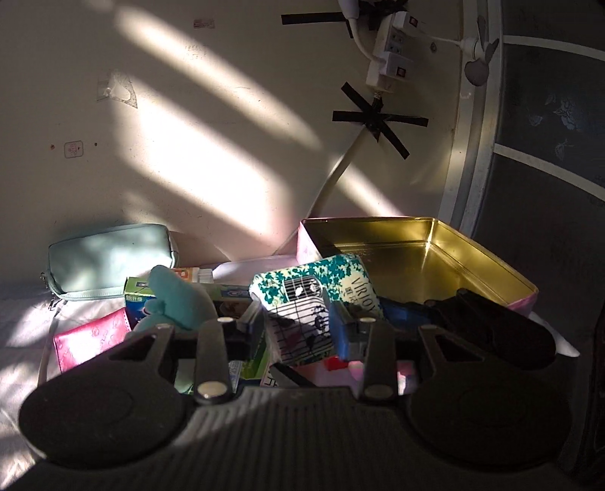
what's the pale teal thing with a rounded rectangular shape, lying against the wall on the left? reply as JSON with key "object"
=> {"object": "zippered pouch"}
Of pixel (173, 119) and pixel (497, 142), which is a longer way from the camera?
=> Pixel (497, 142).
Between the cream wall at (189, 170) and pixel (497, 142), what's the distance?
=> 635 millimeters.
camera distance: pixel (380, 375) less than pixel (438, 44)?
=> Yes.
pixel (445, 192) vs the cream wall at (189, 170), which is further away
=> Pixel (445, 192).
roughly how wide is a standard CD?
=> A standard CD is about 12 cm across.
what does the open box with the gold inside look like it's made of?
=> Shiny metal, probably tin
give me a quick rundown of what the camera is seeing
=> A black gripper is in the foreground, in front of a cluttered surface with a patterned packet, a teal soft-looking item, a pink pouch and other small things. Behind them are a zippered pouch and an open tin, against a pale wall with stripes of sunlight. A power strip and cable are up on the wall, with black tape around them.
